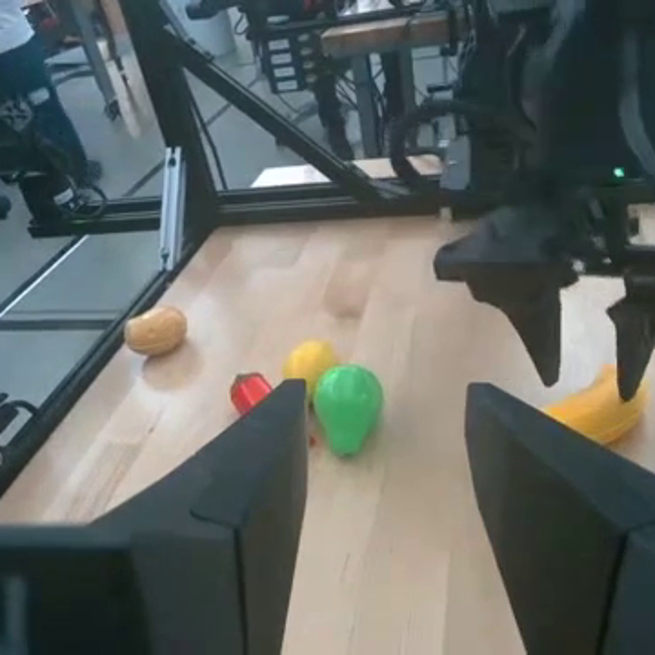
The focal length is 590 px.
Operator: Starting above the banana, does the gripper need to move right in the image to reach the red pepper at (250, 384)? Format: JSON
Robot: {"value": "no"}
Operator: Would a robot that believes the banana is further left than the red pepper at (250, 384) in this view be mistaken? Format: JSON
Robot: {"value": "yes"}
